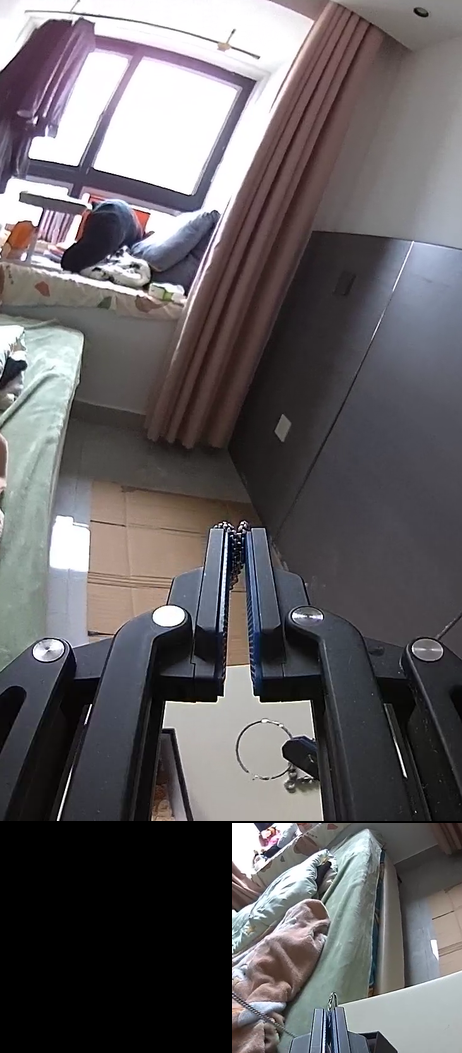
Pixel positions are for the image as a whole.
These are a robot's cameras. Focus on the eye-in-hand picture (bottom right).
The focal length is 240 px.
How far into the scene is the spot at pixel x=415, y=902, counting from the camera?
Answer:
1.35 m
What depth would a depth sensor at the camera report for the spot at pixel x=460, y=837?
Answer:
1.33 m
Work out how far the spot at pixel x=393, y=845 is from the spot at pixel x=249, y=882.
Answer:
1.26 m
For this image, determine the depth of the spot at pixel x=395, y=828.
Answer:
1.52 m
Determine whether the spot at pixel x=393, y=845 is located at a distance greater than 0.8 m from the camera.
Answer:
Yes
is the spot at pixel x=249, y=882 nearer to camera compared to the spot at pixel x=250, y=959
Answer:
No
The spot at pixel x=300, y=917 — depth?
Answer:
0.69 m
